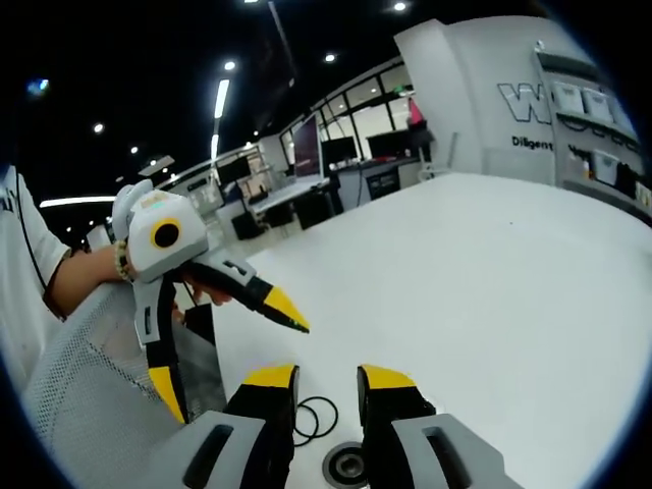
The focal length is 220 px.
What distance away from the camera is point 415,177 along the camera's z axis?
82.08 inches

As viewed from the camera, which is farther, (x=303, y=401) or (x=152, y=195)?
(x=303, y=401)

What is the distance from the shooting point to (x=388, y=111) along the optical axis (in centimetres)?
266.8

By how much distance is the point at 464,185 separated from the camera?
0.677 meters

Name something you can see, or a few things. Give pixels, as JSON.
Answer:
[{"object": "bare metal wheel", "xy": [346, 464]}]

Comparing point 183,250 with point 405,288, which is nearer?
point 183,250

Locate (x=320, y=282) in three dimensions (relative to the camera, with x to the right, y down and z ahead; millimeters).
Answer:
(-13, 39, 359)

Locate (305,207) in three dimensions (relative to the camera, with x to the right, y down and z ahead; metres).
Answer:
(-0.287, -0.643, 2.586)

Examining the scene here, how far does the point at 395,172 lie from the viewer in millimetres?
2028

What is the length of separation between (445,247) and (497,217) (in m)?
0.209

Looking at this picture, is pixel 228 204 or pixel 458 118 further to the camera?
pixel 228 204

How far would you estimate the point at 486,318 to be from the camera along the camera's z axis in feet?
0.626

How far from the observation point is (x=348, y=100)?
10.041ft

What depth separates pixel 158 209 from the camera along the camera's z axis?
126 mm

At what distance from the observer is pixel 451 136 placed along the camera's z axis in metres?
1.664

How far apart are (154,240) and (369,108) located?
379.5 cm

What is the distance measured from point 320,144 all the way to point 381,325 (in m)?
0.578

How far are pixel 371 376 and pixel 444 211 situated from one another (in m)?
0.530
